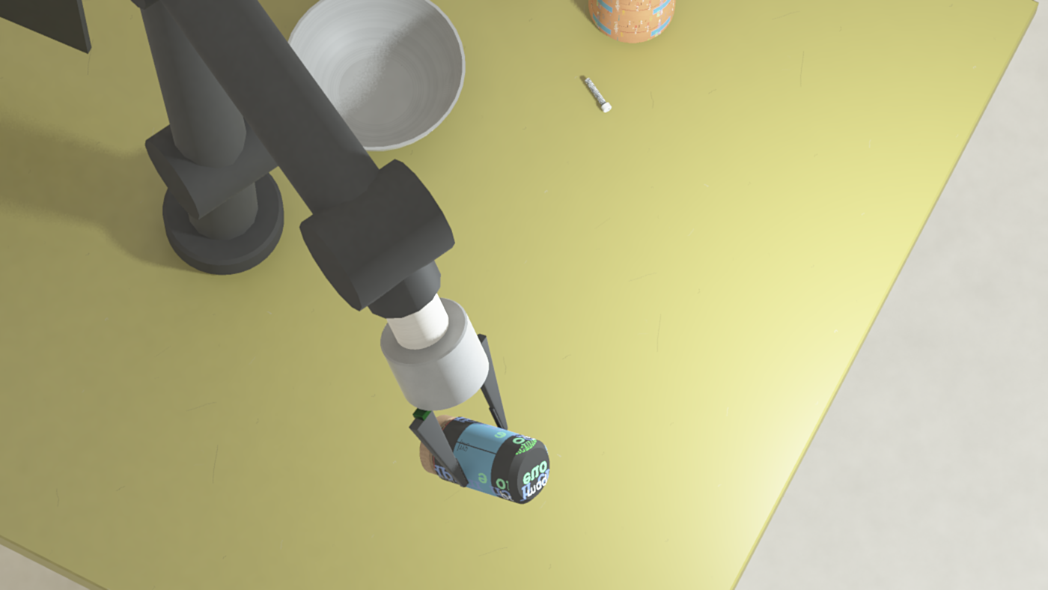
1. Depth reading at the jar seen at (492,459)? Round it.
3.8 meters
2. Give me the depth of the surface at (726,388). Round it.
4.2 meters
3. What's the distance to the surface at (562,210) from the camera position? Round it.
4.3 meters
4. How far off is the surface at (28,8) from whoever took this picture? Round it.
4.2 meters
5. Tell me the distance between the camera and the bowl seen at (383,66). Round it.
4.3 meters
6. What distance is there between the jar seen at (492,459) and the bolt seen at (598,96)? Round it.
0.6 meters
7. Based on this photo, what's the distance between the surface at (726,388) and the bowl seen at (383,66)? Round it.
0.5 meters
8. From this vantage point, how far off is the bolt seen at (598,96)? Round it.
4.3 meters
